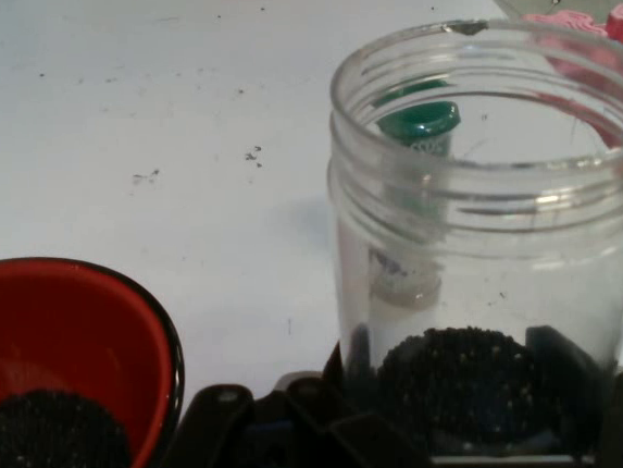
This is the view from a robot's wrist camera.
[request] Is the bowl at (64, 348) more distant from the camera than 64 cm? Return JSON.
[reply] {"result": false}
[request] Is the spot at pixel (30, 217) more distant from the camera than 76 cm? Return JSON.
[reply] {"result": false}
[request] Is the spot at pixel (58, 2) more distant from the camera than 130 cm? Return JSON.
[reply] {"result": false}
